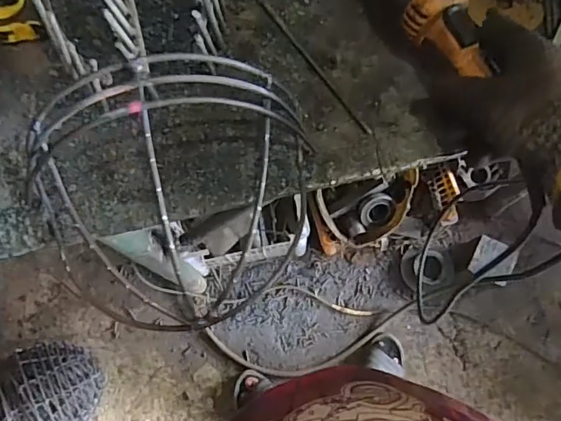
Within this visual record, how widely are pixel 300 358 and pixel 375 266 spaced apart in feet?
1.013

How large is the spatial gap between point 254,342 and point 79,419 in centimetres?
44.6

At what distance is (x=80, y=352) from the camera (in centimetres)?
121.7

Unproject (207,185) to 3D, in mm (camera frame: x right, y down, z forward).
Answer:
(-66, -22, 452)

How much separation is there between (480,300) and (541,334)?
0.534 ft

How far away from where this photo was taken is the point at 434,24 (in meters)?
0.428

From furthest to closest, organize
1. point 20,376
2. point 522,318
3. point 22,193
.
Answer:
1. point 522,318
2. point 20,376
3. point 22,193

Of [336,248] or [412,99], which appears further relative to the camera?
[336,248]

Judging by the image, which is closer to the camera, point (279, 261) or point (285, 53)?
point (285, 53)

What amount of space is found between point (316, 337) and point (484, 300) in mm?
448

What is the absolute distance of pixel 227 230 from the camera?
3.823 feet

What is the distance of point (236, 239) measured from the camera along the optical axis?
1.172 metres

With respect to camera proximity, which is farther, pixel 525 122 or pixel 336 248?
pixel 336 248

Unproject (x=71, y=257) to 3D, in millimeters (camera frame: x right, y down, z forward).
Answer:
(-550, 126, 1313)

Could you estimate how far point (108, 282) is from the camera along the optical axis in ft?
4.305

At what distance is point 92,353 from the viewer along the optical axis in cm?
127.5

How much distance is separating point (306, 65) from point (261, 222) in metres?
0.714

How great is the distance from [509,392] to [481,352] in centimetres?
11.5

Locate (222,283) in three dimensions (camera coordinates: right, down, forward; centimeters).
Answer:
(-15.0, 19.0, 128.9)

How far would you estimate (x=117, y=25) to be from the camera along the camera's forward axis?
1.311 feet

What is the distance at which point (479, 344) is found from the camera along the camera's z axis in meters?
1.259

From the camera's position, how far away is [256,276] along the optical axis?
130.3cm

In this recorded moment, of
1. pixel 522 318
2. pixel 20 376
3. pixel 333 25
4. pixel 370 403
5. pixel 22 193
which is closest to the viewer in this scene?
pixel 370 403
